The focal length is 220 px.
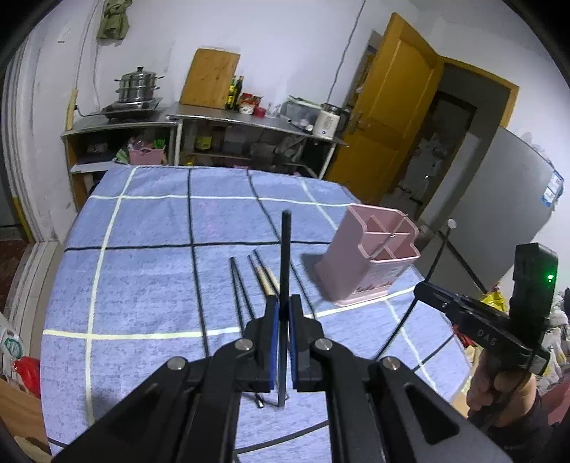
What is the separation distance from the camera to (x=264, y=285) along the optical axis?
0.336m

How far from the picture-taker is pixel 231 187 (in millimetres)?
516

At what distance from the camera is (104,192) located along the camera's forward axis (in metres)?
0.364

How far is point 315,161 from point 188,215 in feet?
4.783

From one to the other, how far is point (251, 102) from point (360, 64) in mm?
1033

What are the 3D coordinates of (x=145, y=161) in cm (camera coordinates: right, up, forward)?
(-76.0, 46.2, 98.1)

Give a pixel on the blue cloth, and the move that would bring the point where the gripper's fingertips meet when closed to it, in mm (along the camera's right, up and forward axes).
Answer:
(142,270), offset (-208, -4, 147)

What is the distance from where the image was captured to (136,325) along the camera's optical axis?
22.0cm

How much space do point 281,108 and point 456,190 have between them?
95.09 inches

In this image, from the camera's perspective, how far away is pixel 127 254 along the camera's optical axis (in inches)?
11.27

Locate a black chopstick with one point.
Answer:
[285, 270]

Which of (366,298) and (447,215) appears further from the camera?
(447,215)

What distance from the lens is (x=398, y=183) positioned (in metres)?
3.225

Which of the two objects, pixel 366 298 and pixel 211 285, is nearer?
pixel 211 285

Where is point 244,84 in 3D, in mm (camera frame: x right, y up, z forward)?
(-264, 1138, 1240)

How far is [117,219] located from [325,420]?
0.467 m

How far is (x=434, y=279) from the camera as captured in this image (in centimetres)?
107.0

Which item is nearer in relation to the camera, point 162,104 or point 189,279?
point 189,279

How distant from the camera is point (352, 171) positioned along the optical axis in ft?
5.540
